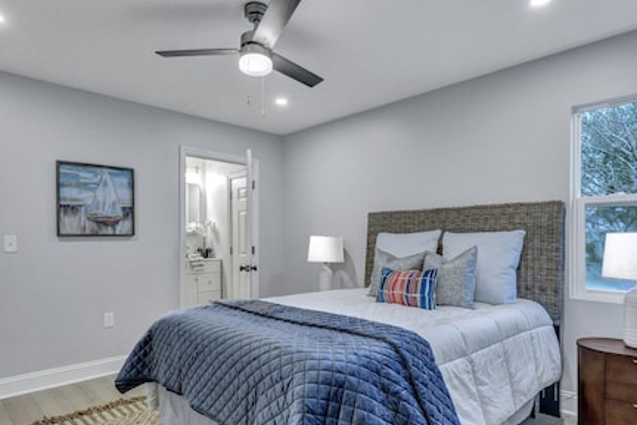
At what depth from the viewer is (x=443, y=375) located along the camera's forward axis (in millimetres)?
1812

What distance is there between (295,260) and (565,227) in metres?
2.88

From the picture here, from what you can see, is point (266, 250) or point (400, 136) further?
point (266, 250)

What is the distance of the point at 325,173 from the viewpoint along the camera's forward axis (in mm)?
4719

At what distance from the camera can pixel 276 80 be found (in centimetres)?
351

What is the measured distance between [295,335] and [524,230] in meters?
2.00

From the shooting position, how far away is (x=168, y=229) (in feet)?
13.6

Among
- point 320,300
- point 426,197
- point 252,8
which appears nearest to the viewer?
point 252,8

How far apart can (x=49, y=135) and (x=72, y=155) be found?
226 mm

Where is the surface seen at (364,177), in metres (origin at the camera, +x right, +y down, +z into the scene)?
(0.46, -0.34, 4.33)

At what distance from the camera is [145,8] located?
8.01ft

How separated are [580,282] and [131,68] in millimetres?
3546

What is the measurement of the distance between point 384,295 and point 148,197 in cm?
245

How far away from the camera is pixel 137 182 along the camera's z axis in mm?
3960

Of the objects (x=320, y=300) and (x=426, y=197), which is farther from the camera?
(x=426, y=197)

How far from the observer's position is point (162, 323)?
238 cm

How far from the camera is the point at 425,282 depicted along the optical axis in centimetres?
276

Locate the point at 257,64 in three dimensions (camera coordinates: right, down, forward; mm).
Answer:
(-327, -779, 2313)

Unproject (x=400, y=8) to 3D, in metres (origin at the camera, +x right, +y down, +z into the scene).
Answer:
(0.46, -1.14, 2.49)

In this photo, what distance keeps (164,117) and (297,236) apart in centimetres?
193

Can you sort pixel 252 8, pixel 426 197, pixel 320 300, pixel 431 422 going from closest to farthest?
pixel 431 422 → pixel 252 8 → pixel 320 300 → pixel 426 197

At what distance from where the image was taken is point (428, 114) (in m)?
3.82

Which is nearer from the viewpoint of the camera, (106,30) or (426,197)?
(106,30)
